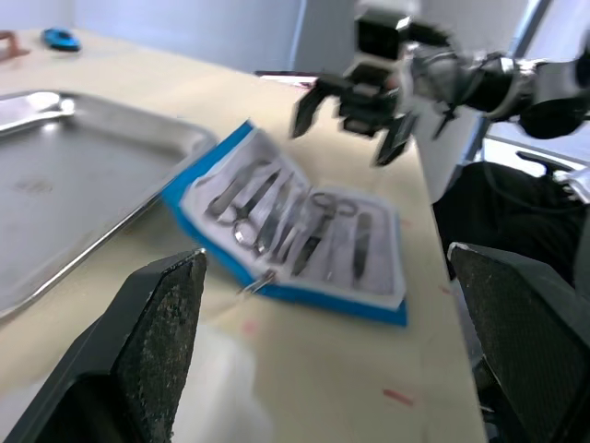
The spot at x=466, y=424 is how far from the camera in inches? Round it. Reply in plain English.
The camera depth at the spot at x=466, y=424 is 7 inches.
Looking at this photo, would you say the open blue surgical instrument pack at x=295, y=226 is nearer to the camera than the spot at x=37, y=321? Return a boolean.
false
The open blue surgical instrument pack at x=295, y=226 to the spot at x=72, y=47, how far in inches? Round it. Reply in plain English.
As the crow flies, the open blue surgical instrument pack at x=295, y=226 to the spot at x=72, y=47 is 24 inches.
I need to know if the spot at x=478, y=83 is closer than 10 inches to the camera. Return a boolean.
false
Estimate the distance from the camera to the spot at x=269, y=153. (Unit: inches) Round it. Reply in plain English.
The camera sees the spot at x=269, y=153 at a depth of 13 inches.
What's the camera depth reading for the spot at x=404, y=220 in inches? Round it. Reply in plain English.
The spot at x=404, y=220 has a depth from the camera of 14 inches.
How far is the spot at x=72, y=47 from me, looking through this camera in inches? Round it. Reply in plain English.
The image puts the spot at x=72, y=47 at a depth of 25 inches.
